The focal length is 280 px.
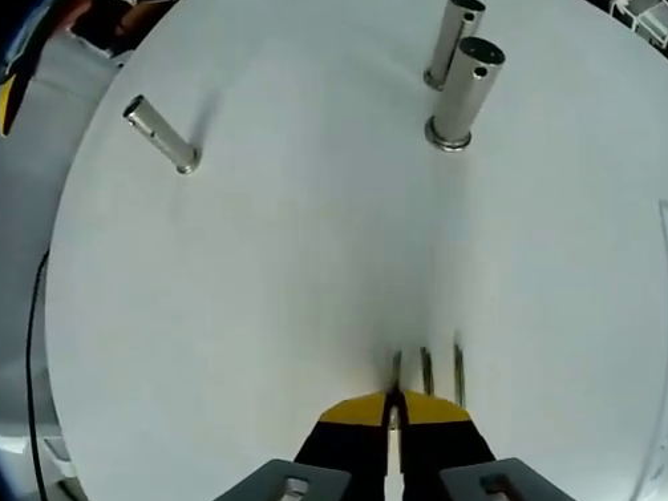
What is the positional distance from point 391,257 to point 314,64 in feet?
0.47

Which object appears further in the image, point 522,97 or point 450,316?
point 522,97

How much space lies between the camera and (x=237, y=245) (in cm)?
14.0

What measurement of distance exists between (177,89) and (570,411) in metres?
0.36

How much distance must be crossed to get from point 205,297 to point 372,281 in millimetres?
87

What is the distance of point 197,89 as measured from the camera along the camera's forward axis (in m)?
0.17

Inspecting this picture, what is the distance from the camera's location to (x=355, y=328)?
0.12 metres

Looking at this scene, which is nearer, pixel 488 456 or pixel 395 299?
pixel 488 456

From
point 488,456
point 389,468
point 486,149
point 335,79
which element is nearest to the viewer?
point 488,456

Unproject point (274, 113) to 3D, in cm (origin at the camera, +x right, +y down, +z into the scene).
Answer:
(-3.9, -8.4, 15.7)

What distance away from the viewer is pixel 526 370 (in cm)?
10.8

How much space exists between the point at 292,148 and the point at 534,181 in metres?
0.14

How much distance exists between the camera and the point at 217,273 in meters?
0.14

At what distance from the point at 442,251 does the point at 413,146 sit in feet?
0.20

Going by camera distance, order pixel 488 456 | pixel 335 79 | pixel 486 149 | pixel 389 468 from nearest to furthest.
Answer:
pixel 488 456 < pixel 389 468 < pixel 486 149 < pixel 335 79

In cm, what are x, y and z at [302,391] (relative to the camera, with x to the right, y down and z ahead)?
(-1.7, 6.6, 12.1)

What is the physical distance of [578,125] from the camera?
13.3 cm

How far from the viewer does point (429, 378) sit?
0.375ft

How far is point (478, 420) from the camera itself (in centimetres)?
10.6

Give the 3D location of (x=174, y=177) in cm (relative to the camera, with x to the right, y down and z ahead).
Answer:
(-10.5, -4.8, 15.7)

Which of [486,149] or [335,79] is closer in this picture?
[486,149]

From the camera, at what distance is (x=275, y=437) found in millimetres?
117

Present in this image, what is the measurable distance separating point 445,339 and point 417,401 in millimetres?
38
